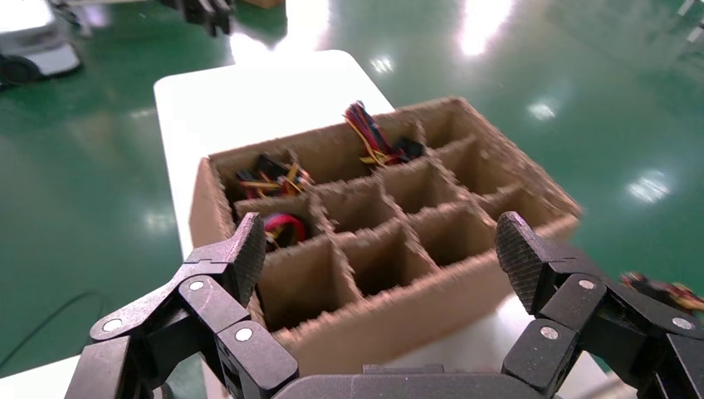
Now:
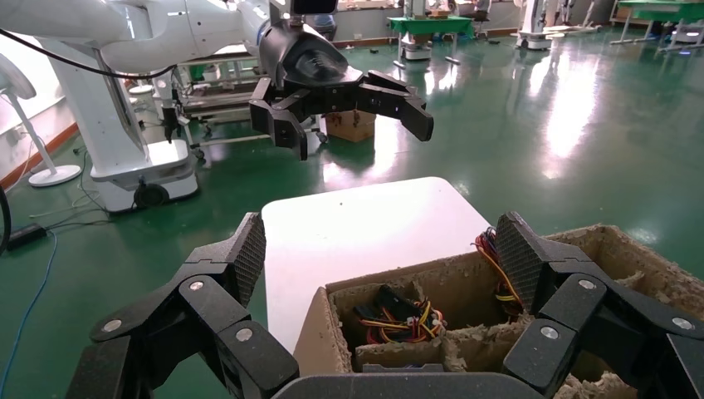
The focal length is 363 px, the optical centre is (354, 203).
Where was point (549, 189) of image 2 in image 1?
[458, 66]
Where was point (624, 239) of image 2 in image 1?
[468, 110]
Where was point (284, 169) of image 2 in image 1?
[182, 39]
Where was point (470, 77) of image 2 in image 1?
out of view
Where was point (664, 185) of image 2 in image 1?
[556, 62]
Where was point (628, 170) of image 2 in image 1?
[530, 47]
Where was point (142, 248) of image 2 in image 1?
[22, 134]
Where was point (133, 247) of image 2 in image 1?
[9, 133]
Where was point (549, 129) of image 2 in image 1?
[468, 1]
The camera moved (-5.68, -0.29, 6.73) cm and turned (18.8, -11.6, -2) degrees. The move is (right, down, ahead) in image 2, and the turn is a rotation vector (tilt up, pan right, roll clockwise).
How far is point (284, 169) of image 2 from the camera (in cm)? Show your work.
Same point in image 1: (182, 39)
Lens distortion: small
With the camera's turn undone = (182, 39) rotated by (-18.8, 11.6, 2) degrees = (279, 170)
Shift in x = 279 - 284 = -5 px, too small to triangulate
Estimated depth ≈ 284.2 cm
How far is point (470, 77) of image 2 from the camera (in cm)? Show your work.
Same point in image 1: out of view, so can't triangulate
Estimated depth ≈ 472.2 cm
